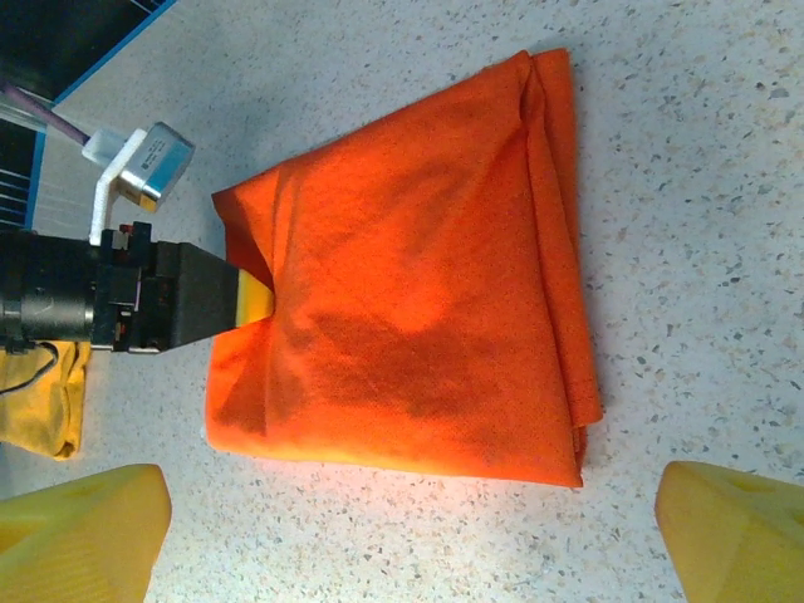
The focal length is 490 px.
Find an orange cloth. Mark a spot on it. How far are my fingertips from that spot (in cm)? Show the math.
Where the fingertips would meet: pixel (411, 489), depth: about 9.3 cm
Orange cloth: pixel (422, 346), depth: about 23.0 cm
Forward = object depth - fingertip depth = 23.0 - 9.3 = 13.7 cm
Right of the fingertips: about 0.7 cm
Down from the fingertips: about -1.6 cm
Total distance = sqrt(forward^2 + right^2 + down^2) = sqrt(13.7^2 + 0.7^2 + (-1.6)^2) = 13.8 cm
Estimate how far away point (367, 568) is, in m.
0.254
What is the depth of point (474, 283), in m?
0.218
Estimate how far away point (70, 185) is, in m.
0.605
